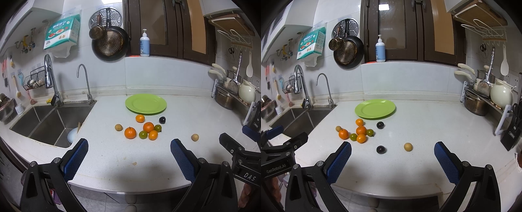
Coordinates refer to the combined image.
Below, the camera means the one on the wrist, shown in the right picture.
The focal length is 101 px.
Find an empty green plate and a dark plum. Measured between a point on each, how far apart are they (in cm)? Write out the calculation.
Empty green plate: at (375, 108), depth ≈ 54.7 cm
Dark plum: at (380, 125), depth ≈ 38.9 cm
Difference across the image ≈ 8.3 cm
Depth difference = 54.7 − 38.9 = 15.8 cm
Straight-line distance = √(difference across the image² + depth difference²) = √(8.3² + 15.8²) = 17.8 cm
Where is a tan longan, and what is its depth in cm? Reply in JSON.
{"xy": [338, 128], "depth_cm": 36.9}
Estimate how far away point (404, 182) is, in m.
0.205
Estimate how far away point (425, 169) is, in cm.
23.3
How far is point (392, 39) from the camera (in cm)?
55.0
